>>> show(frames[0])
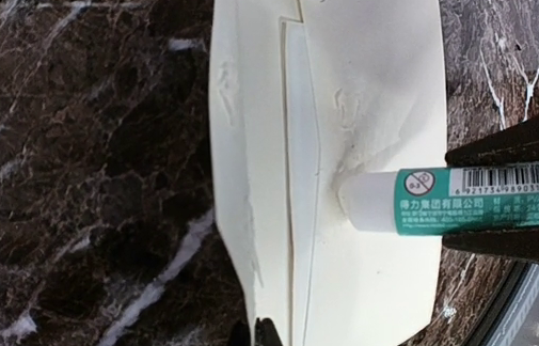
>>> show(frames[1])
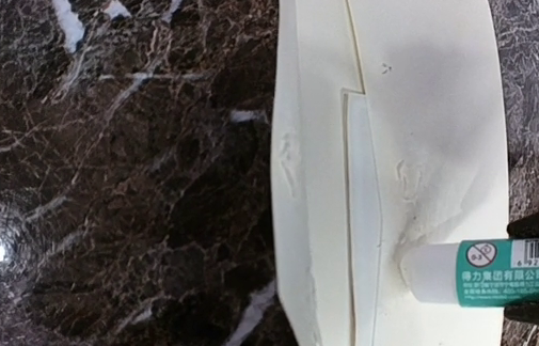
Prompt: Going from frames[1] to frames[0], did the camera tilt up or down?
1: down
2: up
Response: 1

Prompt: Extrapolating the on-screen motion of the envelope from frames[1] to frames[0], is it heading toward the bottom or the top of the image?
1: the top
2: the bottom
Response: 1

